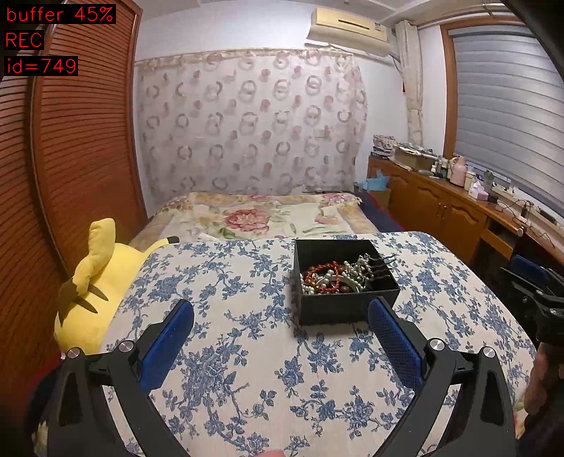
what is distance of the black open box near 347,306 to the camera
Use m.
~0.25 meters
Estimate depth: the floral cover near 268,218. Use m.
~1.22 meters
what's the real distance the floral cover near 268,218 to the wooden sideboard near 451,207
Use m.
~1.26 meters
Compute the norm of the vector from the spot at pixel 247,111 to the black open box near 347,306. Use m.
~2.04 meters
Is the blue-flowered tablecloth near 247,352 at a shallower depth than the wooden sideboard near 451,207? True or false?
true
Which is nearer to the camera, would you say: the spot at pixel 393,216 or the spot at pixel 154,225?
the spot at pixel 154,225
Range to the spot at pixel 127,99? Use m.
~0.78 meters
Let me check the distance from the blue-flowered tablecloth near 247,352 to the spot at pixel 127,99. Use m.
~1.34 meters
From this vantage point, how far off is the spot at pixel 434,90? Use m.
~1.35 meters
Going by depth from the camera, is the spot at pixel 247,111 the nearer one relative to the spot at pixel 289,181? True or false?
true
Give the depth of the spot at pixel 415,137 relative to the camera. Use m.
~1.71 meters
